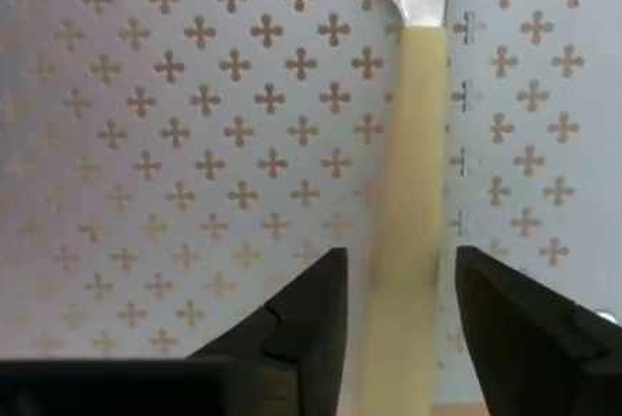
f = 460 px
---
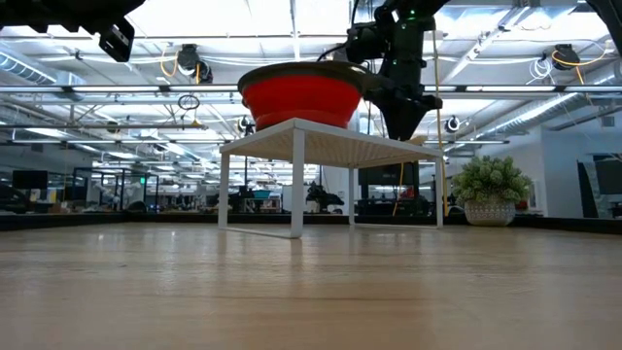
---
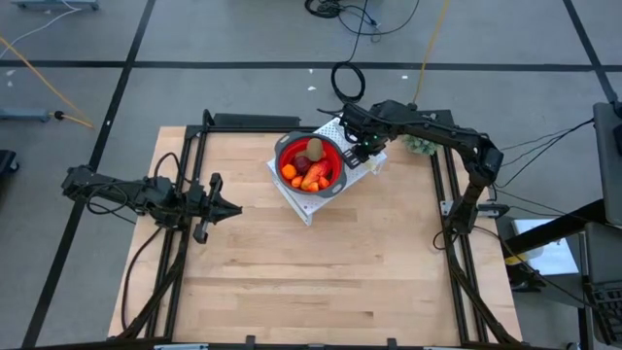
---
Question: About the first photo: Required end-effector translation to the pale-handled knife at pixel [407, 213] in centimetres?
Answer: Right by 0.1 cm; up by 1.5 cm; back by 0.3 cm.

